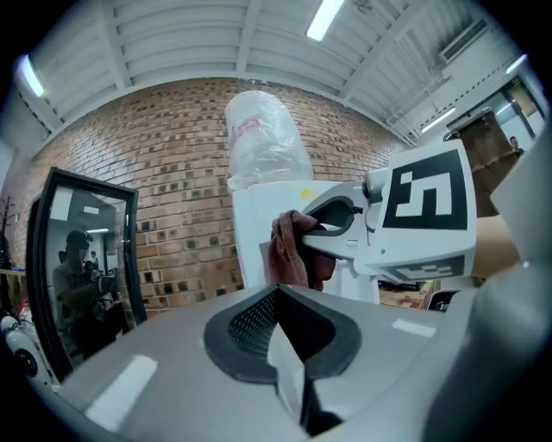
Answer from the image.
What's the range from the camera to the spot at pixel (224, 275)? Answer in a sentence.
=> From where the picture was taken, the spot at pixel (224, 275) is about 545 millimeters away.
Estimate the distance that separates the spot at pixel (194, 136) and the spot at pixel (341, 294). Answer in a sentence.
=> Going straight from the spot at pixel (194, 136) to the spot at pixel (341, 294) covers 1030 millimeters.
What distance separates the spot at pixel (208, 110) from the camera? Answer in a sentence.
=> The scene depth at the spot at pixel (208, 110) is 739 millimeters.
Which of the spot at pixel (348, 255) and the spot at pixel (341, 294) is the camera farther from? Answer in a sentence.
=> In terms of distance to the camera, between the spot at pixel (348, 255) and the spot at pixel (341, 294) the larger belongs to the spot at pixel (341, 294).
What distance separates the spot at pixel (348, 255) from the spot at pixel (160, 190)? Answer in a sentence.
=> A straight line from the spot at pixel (348, 255) to the spot at pixel (160, 190) would be 804 millimeters long.
